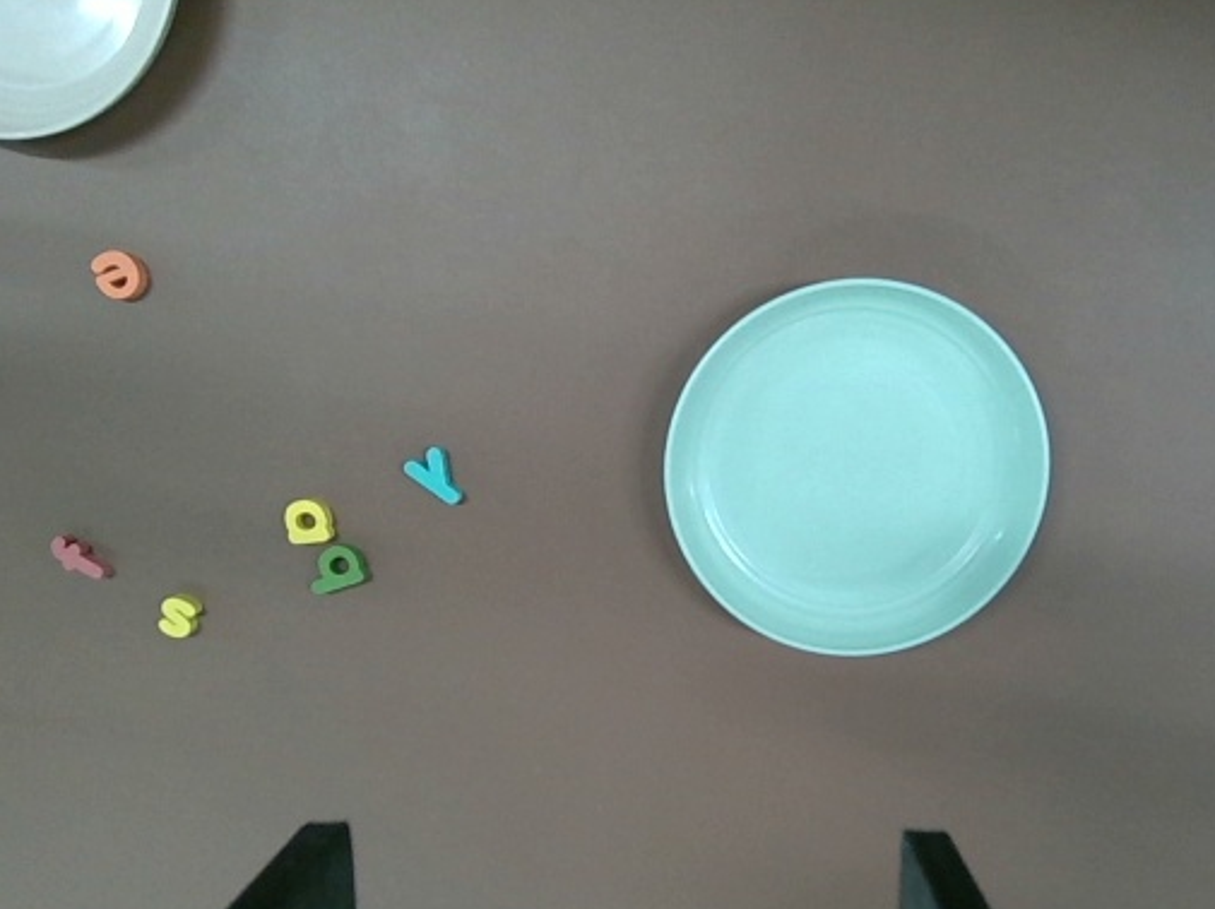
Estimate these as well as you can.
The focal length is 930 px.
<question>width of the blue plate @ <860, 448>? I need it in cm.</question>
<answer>19.8 cm</answer>
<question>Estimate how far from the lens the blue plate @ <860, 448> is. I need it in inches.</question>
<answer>19.7 in</answer>
